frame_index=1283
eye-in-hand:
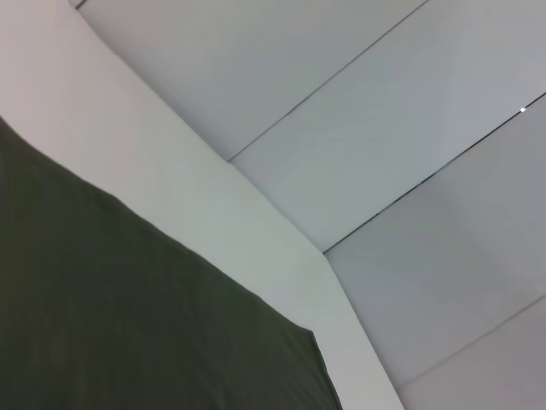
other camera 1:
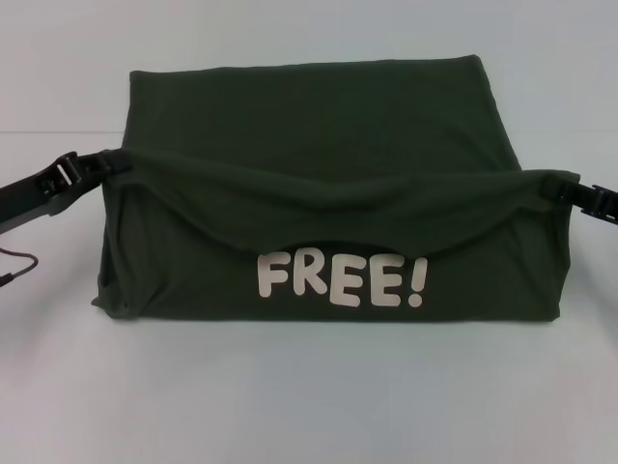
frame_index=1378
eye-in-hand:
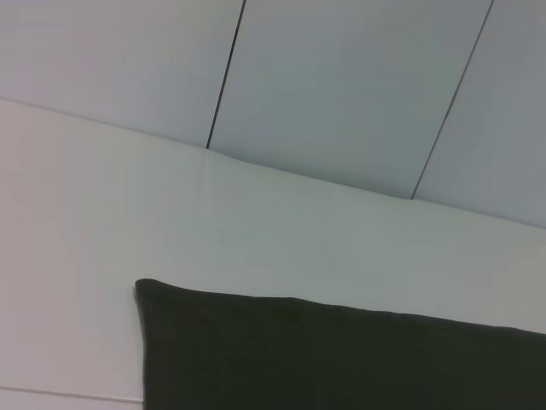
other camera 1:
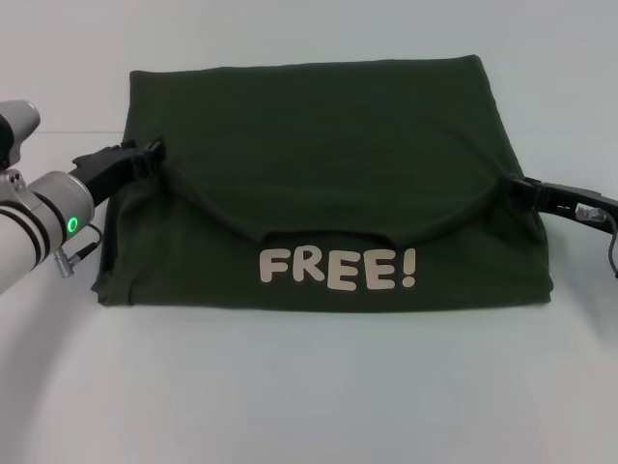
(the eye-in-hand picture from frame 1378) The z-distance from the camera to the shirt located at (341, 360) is 397mm.
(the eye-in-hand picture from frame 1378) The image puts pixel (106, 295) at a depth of 391mm.
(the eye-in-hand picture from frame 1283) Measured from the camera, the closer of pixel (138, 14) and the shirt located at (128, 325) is the shirt located at (128, 325).
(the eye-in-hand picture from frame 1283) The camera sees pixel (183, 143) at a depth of 852mm.
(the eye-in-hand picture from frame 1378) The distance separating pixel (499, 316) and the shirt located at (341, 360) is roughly 250mm.
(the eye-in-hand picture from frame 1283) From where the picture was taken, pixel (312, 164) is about 1088mm away.
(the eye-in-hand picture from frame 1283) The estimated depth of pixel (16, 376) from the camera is 276mm.
